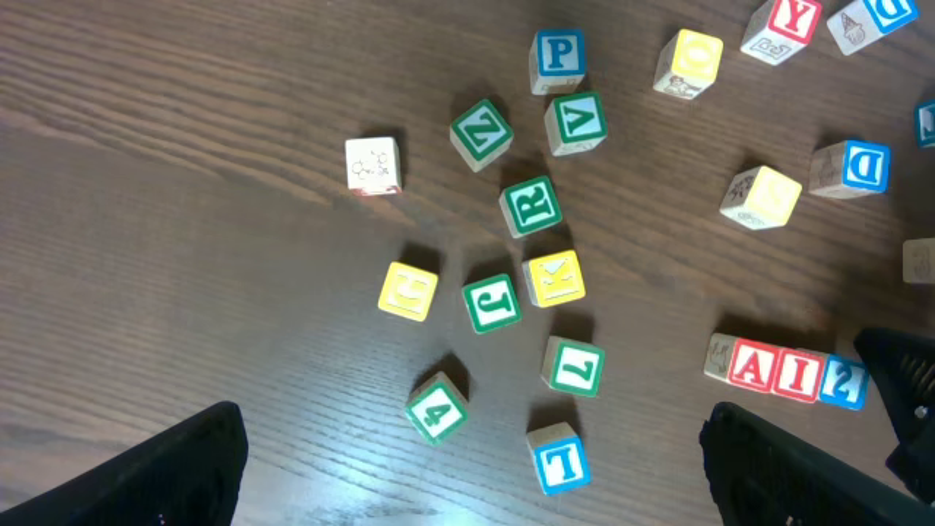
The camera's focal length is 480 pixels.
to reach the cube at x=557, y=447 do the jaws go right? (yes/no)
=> Yes
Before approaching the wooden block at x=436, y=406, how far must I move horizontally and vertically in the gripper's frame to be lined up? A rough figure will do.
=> 2 cm to the left / 13 cm down
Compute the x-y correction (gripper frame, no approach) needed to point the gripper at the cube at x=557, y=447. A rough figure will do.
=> 5 cm to the right / 16 cm down
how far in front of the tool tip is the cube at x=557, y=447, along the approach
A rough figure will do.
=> 14 cm
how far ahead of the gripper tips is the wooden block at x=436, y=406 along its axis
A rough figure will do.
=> 15 cm
